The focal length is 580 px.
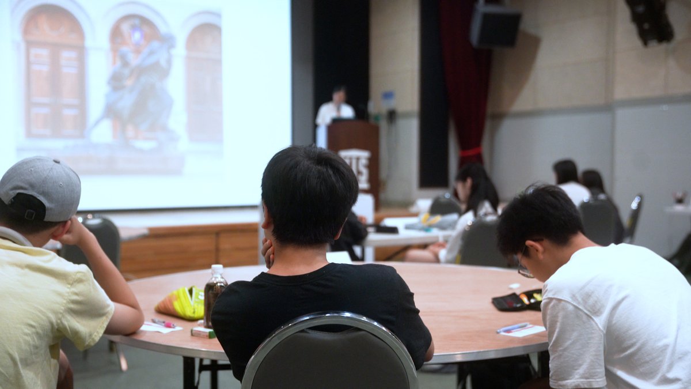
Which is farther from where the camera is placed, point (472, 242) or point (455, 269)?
point (472, 242)

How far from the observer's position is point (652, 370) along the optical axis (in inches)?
50.5

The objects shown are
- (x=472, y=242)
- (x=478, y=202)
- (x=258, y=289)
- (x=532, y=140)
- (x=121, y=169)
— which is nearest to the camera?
(x=258, y=289)

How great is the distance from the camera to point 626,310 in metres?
1.27

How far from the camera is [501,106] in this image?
27.4 feet

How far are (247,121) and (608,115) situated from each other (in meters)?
4.46

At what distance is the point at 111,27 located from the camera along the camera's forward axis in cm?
531

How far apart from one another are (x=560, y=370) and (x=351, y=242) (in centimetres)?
231

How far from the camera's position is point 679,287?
4.47ft

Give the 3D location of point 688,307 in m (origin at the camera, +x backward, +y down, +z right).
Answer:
(-1.34, 0.26, 0.79)

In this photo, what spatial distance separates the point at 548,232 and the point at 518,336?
0.28 metres

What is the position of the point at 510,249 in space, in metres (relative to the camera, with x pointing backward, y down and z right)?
(-1.53, 0.15, 0.43)

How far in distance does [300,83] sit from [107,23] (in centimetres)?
261

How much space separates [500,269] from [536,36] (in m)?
6.22

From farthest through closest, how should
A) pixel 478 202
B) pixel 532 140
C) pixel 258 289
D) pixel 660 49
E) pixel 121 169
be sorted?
pixel 532 140 → pixel 660 49 → pixel 121 169 → pixel 478 202 → pixel 258 289

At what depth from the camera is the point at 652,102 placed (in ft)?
21.5

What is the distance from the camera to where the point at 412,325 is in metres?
1.17

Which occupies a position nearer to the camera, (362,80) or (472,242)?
(472,242)

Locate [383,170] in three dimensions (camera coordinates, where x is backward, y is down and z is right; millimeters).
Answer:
(-8422, -349, 545)

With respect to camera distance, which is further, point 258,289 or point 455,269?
point 455,269

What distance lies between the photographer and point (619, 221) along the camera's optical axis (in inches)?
176

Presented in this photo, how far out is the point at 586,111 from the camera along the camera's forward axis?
7426 mm

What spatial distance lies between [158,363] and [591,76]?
626 cm
